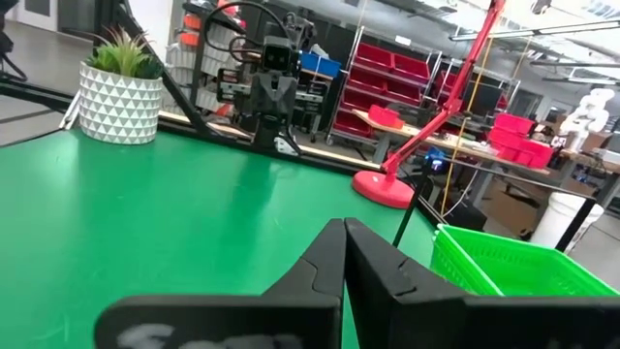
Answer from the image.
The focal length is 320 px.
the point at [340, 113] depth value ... 440 cm
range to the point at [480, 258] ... 31 cm
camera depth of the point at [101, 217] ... 36 cm
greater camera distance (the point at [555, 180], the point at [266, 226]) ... the point at [555, 180]
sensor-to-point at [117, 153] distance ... 53 cm
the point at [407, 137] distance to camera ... 256 cm
